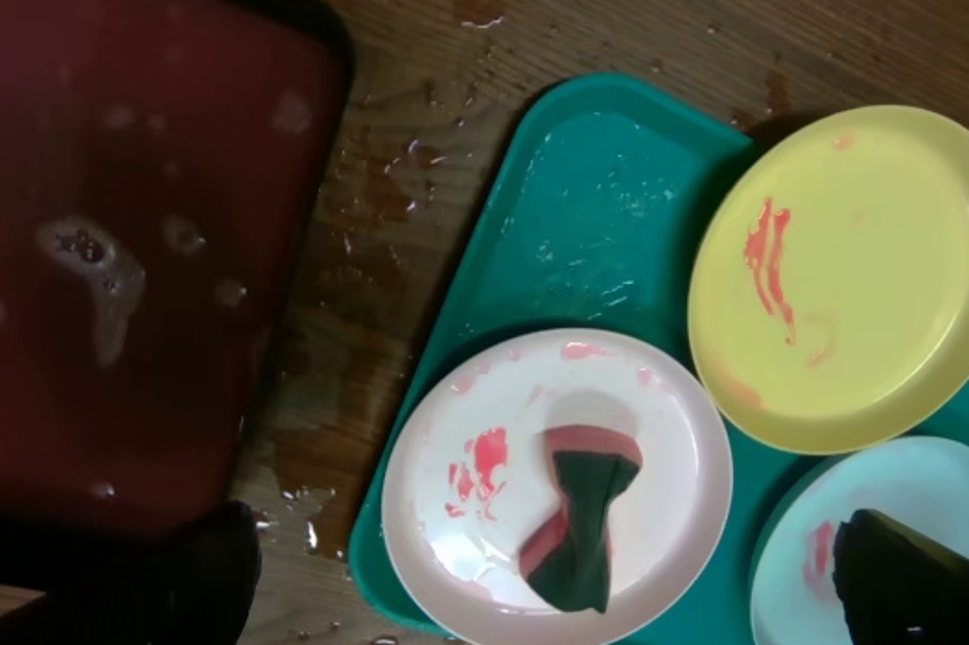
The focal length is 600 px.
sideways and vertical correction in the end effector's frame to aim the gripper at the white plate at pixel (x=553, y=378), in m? 0.002 metres right, 0.090 metres down
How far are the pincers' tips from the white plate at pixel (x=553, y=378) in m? 0.216 metres
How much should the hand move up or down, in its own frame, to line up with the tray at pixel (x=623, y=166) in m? 0.011 metres up
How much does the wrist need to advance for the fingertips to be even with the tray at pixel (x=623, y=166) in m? 0.234 metres
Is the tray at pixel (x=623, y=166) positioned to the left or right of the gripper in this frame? Right
